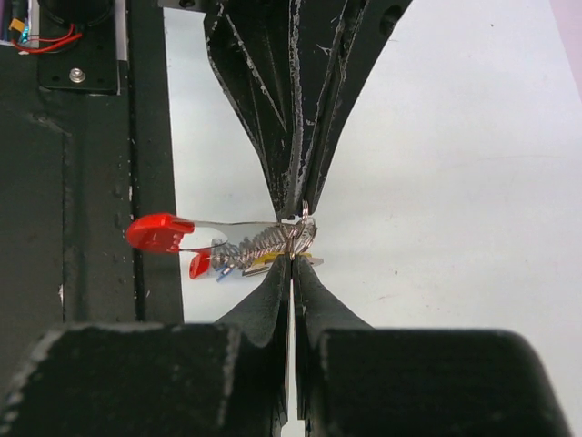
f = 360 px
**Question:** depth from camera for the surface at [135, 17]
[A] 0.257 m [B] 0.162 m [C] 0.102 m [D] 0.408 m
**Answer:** [D] 0.408 m

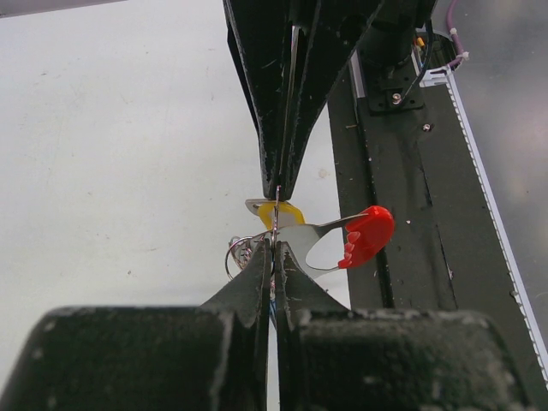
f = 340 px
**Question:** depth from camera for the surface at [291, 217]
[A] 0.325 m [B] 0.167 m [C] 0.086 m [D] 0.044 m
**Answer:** [B] 0.167 m

